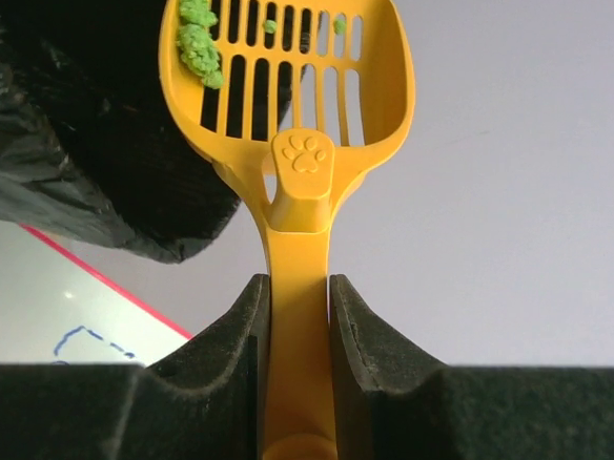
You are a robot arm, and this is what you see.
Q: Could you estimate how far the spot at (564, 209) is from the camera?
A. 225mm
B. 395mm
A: B
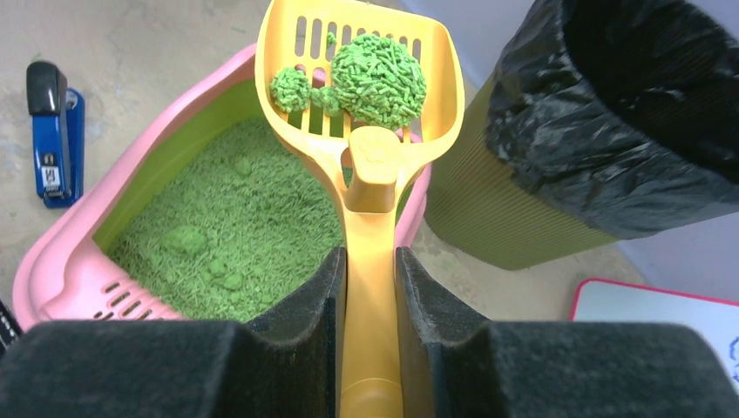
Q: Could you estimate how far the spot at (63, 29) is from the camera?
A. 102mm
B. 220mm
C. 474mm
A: C
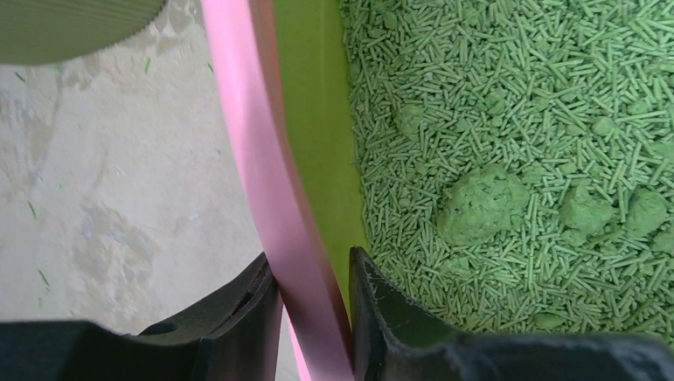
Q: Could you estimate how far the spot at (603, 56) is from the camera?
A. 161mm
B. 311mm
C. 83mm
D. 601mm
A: A
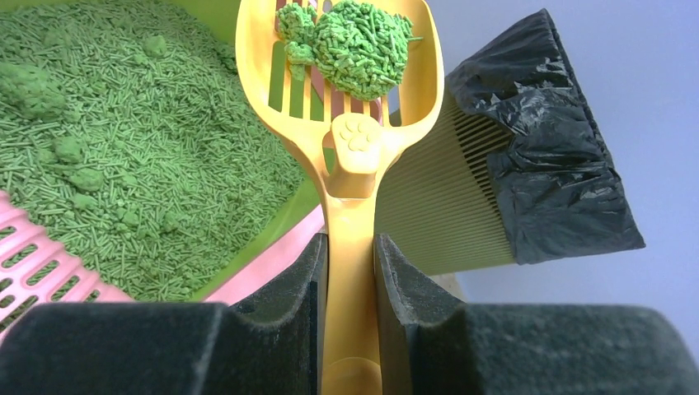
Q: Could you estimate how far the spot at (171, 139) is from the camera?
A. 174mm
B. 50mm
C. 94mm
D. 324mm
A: D
